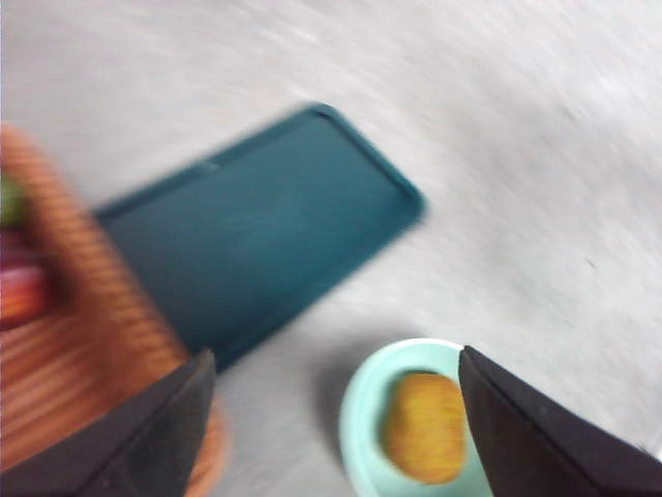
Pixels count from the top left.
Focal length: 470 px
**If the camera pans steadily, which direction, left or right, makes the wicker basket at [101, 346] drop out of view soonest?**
Right.

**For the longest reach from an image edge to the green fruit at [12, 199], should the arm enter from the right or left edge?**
Right.

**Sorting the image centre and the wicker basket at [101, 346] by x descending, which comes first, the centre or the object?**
The centre.

